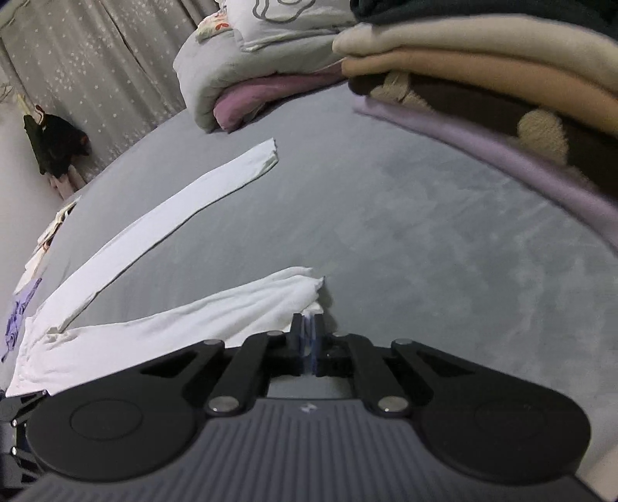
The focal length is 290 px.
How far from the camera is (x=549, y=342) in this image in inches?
4.37

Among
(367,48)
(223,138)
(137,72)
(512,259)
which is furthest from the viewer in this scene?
(137,72)

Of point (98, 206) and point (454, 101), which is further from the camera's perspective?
point (98, 206)

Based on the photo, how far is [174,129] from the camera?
3.211ft

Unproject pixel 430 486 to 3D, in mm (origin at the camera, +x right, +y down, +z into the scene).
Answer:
(20, 38, 32)

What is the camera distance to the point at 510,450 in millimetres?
35

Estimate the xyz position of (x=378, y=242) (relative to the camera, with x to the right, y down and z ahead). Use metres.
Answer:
(0.049, -0.007, 0.207)

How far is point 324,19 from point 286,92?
18.7 cm

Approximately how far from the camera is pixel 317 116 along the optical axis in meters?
0.426

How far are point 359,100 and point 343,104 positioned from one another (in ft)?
0.208

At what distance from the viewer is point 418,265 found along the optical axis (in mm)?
180

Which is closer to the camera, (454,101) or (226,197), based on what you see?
(454,101)

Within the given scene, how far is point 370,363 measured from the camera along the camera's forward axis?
7.5cm

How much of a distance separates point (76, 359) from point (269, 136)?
0.447m

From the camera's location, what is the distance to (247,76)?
502mm

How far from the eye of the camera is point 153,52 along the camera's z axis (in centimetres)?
169.5

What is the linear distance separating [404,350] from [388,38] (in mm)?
261

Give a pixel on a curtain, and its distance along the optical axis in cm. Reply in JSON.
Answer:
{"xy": [97, 70], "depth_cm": 159.6}
